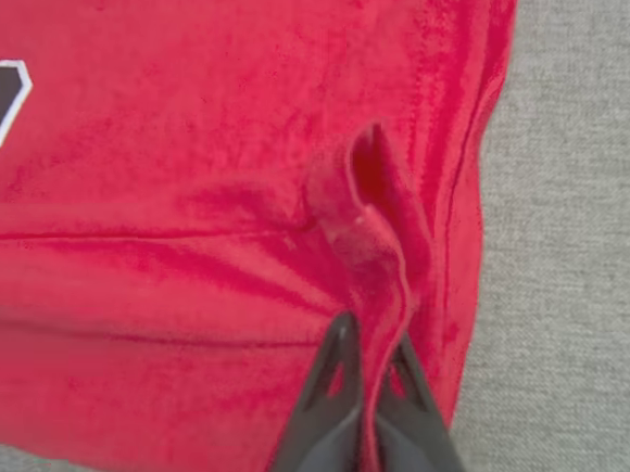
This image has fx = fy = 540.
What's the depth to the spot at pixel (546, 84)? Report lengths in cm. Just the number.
15
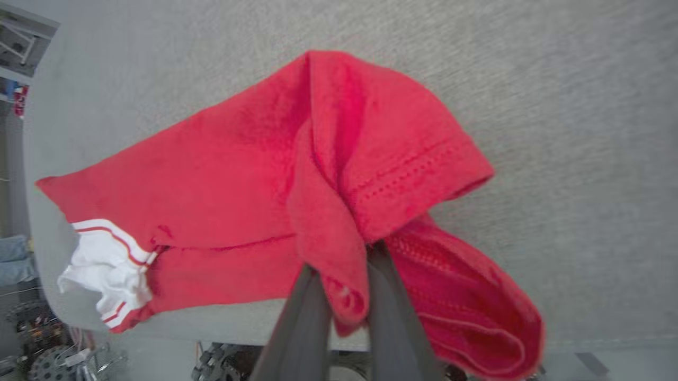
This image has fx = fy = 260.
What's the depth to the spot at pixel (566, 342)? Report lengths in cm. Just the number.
12
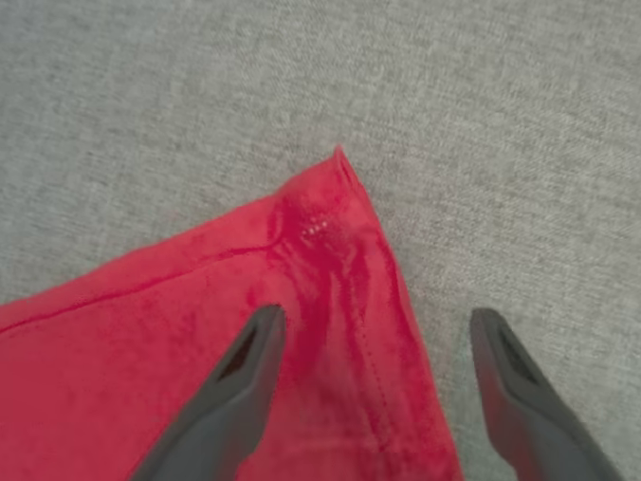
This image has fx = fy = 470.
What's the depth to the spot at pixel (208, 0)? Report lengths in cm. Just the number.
13
